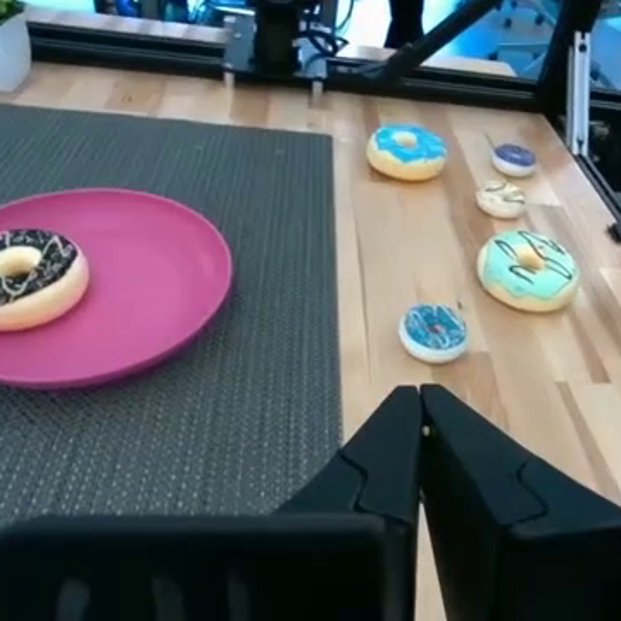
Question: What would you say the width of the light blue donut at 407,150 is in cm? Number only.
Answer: 8.0

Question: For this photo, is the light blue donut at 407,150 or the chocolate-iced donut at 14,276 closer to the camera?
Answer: chocolate-iced donut

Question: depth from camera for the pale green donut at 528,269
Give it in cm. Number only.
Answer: 44.0

